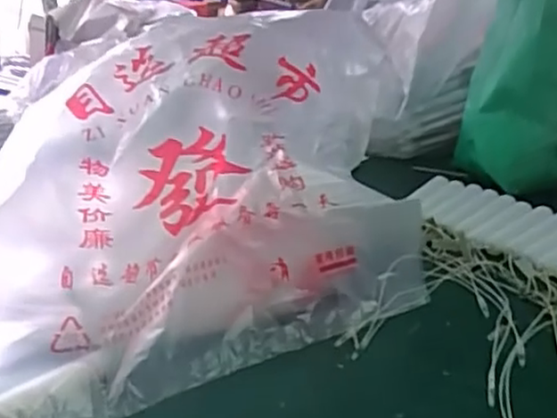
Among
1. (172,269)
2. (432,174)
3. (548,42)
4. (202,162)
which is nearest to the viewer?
(172,269)

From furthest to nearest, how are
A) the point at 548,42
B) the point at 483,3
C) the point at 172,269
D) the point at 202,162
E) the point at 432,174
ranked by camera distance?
the point at 483,3, the point at 432,174, the point at 548,42, the point at 202,162, the point at 172,269

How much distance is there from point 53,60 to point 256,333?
0.539 meters

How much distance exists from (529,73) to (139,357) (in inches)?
17.62

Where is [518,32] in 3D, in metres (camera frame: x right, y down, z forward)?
(0.243, -0.179, 0.671)

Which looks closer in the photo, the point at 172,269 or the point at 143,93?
the point at 172,269

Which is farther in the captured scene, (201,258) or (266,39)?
(266,39)

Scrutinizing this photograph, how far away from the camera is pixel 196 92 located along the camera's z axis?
54.5cm

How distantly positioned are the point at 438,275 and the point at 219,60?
0.250 m

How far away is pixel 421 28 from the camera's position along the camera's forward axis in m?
0.756

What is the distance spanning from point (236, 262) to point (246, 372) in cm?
7.7

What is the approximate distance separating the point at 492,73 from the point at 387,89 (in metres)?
0.116

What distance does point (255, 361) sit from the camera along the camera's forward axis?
47.0cm

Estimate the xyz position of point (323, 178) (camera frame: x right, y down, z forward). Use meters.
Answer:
(0.035, -0.024, 0.524)

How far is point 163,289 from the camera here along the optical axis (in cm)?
47.4

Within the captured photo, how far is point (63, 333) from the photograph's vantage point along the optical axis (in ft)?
1.507

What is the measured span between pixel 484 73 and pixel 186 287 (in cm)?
45.7

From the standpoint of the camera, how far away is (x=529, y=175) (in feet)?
2.221

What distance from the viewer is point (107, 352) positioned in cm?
46.4

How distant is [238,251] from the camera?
49.1 cm

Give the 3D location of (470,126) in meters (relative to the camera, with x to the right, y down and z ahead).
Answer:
(0.211, -0.091, 0.738)

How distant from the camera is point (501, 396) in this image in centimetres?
41.9

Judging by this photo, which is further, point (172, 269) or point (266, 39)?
point (266, 39)
